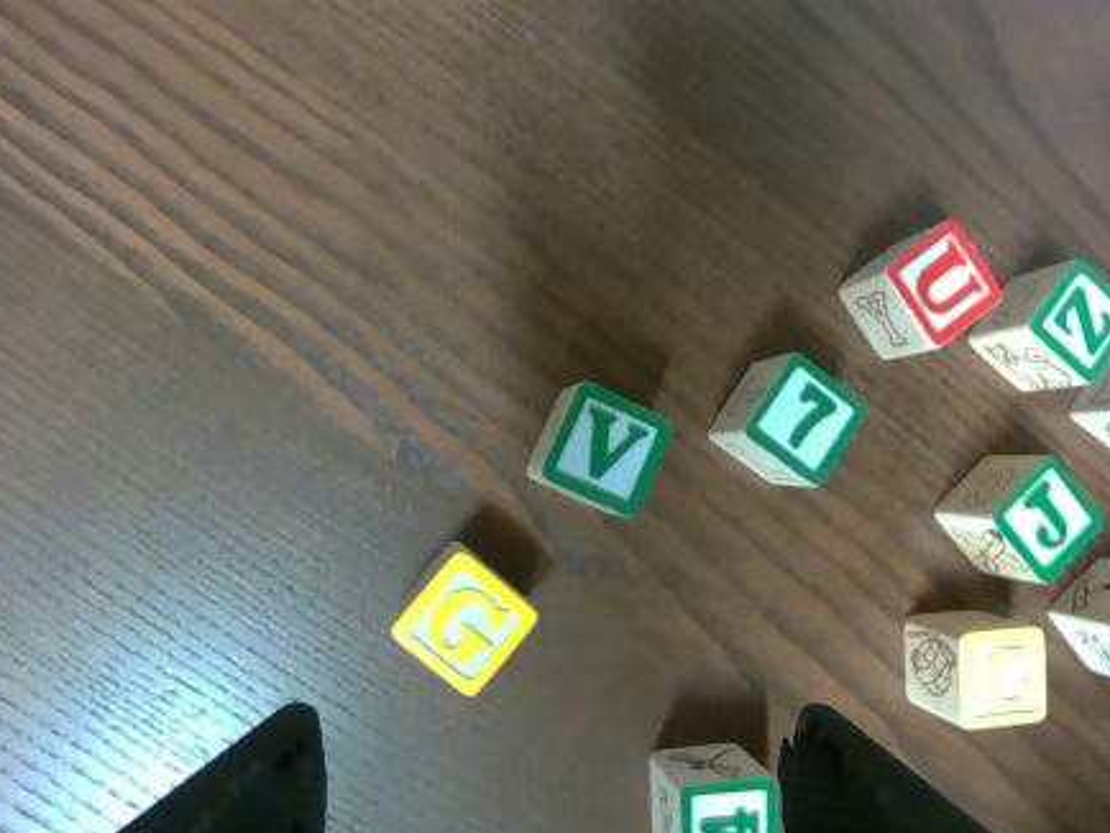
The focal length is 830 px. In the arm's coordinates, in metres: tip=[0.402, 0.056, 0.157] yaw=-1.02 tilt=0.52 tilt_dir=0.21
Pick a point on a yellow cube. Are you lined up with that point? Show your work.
Yellow cube: at (466, 624)
Going straight down, the gripper lands at: (450, 597)
Gap right in the image: about 0.005 m
Gap up in the image: about -0.008 m
Image right, in the arm's axes = (cos(yaw), sin(yaw)) = (cos(-1.02), sin(-1.02)) = (0.523, -0.852)
Image up, in the arm's axes = (-sin(yaw), cos(yaw)) = (0.852, 0.523)
Move = gap right * image right + gap up * image up = 0.005 * (0.523, -0.852) + (-0.008) * (0.852, 0.523) = (-0.004, -0.008) m
Target = tip + move = (0.402, 0.056) + (-0.004, -0.008) = (0.398, 0.048) m
Length of the move = sqrt((-0.004)^2 + (-0.008)^2) = 0.009 m
Lined up (within 0.02 m)? 0.009 < 0.02, so yes
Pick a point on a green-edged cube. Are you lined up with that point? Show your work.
Green-edged cube: at (789, 420)
Going straight down, the gripper lands at: (450, 597)
Gap right in the image: about 0.098 m
Gap up in the image: about 0.050 m
Image right, in the arm's axes = (cos(yaw), sin(yaw)) = (cos(-1.02), sin(-1.02)) = (0.523, -0.852)
Image up, in the arm's axes = (-sin(yaw), cos(yaw)) = (0.852, 0.523)
Move = gap right * image right + gap up * image up = 0.098 * (0.523, -0.852) + 0.050 * (0.852, 0.523) = (0.094, -0.057) m
Target = tip + move = (0.402, 0.056) + (0.094, -0.057) = (0.496, -0.001) m
Length of the move = sqrt(0.094^2 + (-0.057)^2) = 0.110 m
Lined up (within 0.02 m)? 0.110 >= 0.02, so no
